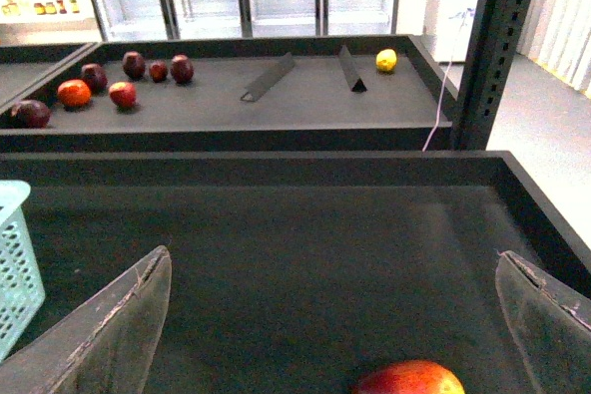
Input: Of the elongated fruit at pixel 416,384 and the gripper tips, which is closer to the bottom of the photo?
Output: The elongated fruit at pixel 416,384
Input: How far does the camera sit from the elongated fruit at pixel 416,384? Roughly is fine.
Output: 16 inches
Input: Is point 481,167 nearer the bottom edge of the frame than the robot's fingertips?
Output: No
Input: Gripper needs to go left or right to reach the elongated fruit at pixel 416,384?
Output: Right
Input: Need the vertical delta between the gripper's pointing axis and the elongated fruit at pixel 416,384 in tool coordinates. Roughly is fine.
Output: 13 inches down
